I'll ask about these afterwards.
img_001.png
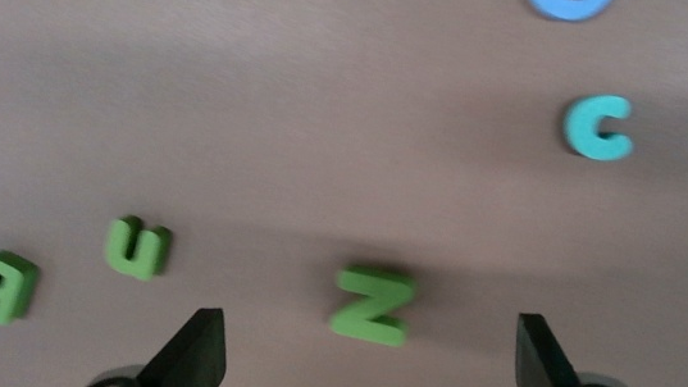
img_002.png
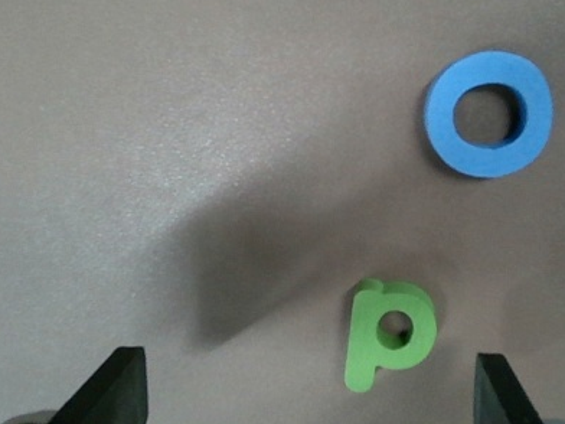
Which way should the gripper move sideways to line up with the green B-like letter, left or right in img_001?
left
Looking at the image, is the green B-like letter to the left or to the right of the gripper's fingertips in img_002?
right
